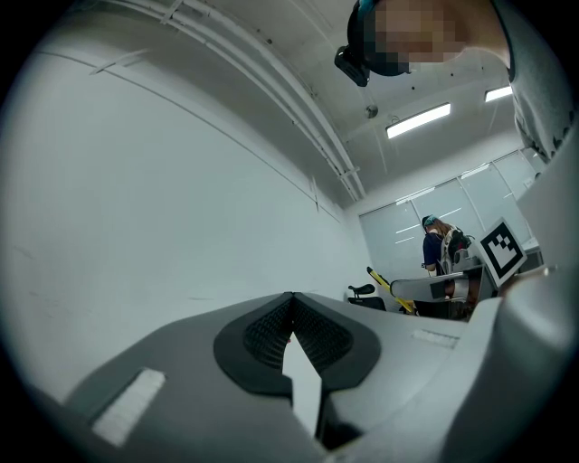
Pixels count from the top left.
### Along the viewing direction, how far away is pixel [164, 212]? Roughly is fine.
roughly 44 cm

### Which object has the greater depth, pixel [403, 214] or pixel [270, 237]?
pixel [403, 214]

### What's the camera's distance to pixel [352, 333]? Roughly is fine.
roughly 6 cm

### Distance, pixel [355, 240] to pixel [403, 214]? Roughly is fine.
roughly 102 cm

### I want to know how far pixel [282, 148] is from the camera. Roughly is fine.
roughly 147 cm

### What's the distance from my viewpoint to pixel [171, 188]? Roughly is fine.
roughly 48 cm

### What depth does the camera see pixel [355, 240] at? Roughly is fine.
roughly 246 cm

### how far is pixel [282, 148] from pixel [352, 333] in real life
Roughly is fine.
roughly 174 cm

